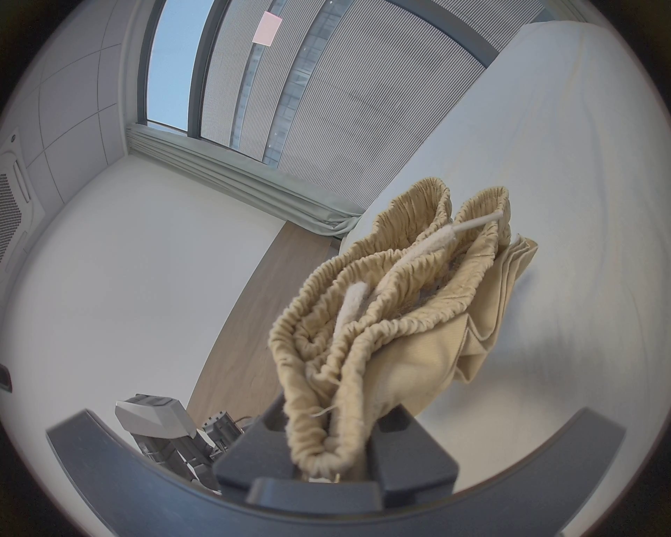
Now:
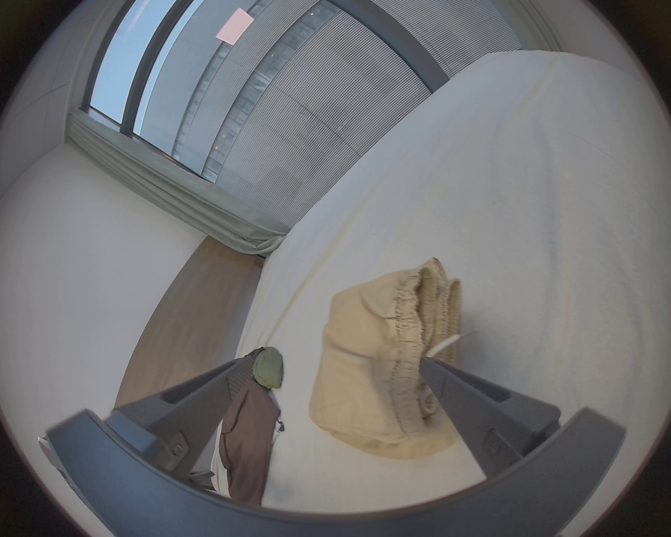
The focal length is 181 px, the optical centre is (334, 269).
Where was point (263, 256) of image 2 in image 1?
[339, 237]
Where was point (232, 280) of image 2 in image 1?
[313, 259]
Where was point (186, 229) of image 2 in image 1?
[266, 217]
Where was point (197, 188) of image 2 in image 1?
[275, 178]
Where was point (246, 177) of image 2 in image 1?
[319, 164]
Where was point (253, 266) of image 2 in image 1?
[330, 248]
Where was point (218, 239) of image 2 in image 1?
[297, 223]
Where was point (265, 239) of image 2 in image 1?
[341, 221]
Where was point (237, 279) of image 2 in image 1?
[318, 258]
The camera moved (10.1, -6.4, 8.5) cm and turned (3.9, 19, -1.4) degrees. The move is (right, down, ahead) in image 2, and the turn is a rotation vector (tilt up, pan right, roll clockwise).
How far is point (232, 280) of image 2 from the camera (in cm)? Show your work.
In image 1: (313, 259)
Lens distortion: too large to triangulate
Depth ≈ 106.4 cm
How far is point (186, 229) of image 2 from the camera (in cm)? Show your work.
In image 1: (266, 217)
Lens distortion: too large to triangulate
Depth ≈ 107.0 cm
